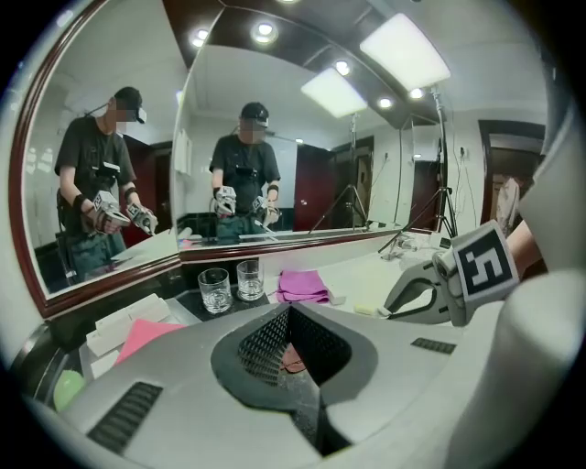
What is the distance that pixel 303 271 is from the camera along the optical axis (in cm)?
51.6

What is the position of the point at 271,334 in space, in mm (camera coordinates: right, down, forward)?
(-12, 67, 77)

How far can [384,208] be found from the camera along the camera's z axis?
1.38 metres

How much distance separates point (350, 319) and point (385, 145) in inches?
75.59

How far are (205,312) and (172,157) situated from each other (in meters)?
0.41

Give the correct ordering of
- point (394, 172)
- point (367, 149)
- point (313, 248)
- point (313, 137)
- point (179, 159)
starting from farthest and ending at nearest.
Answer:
1. point (313, 137)
2. point (367, 149)
3. point (394, 172)
4. point (179, 159)
5. point (313, 248)

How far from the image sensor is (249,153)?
0.92 metres

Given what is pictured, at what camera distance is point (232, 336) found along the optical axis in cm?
5.8

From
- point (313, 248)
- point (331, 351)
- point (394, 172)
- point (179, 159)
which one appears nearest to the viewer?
point (331, 351)

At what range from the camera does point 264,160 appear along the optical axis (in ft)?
3.24

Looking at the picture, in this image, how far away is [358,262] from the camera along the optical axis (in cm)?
63.3

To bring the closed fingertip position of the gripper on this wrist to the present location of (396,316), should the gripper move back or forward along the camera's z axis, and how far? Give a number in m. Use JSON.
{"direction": "forward", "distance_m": 0.048}

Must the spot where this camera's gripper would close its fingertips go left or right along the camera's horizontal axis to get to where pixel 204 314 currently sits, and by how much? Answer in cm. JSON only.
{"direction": "left", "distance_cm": 22.1}

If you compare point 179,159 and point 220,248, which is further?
point 179,159

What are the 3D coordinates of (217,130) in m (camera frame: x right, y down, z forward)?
(-0.880, -1.235, 1.349)

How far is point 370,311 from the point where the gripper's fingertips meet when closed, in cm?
33.0

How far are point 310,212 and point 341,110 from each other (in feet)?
4.61

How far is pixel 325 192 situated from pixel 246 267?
6.480 ft

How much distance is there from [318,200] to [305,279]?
1.78 m

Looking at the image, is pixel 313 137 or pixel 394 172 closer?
pixel 394 172

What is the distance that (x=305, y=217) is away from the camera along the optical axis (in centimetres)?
205.0

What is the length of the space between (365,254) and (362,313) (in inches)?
18.52

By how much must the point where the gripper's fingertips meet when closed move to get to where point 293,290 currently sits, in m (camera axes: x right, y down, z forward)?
(0.003, 0.126, 0.290)

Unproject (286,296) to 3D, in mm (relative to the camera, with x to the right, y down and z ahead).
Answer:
(-11, 185, 375)

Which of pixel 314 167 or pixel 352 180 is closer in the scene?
pixel 352 180

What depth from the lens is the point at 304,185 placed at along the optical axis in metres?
1.95

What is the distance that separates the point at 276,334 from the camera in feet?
0.27
